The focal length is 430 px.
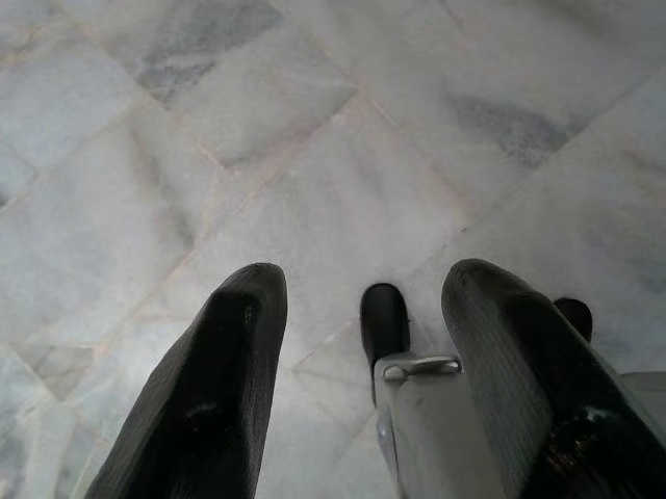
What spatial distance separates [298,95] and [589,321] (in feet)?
1.898

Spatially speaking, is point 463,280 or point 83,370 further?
point 83,370

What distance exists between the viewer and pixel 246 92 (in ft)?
2.303

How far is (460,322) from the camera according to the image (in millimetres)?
96

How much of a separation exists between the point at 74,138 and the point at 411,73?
0.581 m

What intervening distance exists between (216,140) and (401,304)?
1.315 feet

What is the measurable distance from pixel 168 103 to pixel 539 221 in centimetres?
63.8

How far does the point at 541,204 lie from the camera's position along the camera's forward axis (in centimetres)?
66.0

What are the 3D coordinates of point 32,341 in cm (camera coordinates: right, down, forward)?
(-51.1, 15.5, 70.3)

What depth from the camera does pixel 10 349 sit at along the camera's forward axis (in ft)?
2.313

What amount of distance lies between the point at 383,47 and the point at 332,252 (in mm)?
346

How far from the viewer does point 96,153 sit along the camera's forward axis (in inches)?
28.19

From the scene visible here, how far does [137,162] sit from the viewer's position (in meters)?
0.709

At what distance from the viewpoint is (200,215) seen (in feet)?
2.277

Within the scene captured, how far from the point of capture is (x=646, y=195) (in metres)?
0.650

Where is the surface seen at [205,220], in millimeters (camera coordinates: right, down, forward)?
(-216, -46, 693)

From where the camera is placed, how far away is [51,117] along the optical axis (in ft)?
2.385

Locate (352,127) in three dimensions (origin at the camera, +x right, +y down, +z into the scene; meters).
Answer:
(0.024, -0.198, 0.686)

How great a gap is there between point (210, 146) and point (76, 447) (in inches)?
21.30

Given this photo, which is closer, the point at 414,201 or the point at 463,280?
the point at 463,280
